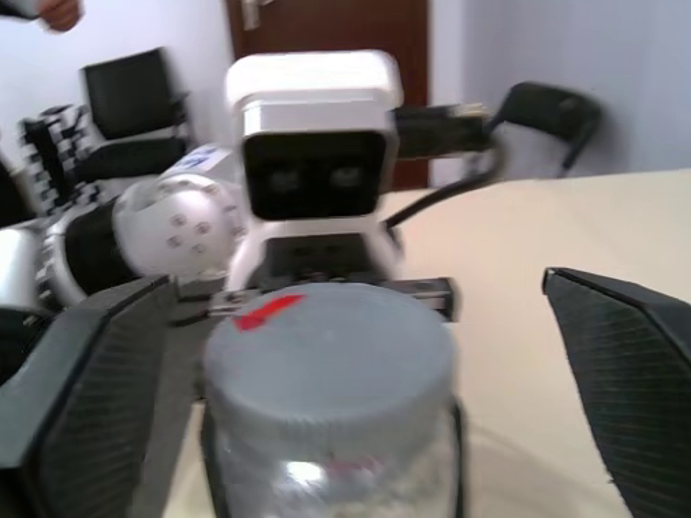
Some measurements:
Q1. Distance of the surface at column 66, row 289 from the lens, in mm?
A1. 286

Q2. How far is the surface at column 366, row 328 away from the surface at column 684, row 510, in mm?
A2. 56

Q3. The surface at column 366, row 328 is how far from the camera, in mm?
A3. 106

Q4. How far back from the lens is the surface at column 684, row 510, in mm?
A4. 69

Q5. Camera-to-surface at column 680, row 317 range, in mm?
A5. 75

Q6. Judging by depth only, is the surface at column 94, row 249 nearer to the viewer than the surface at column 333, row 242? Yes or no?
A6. No.

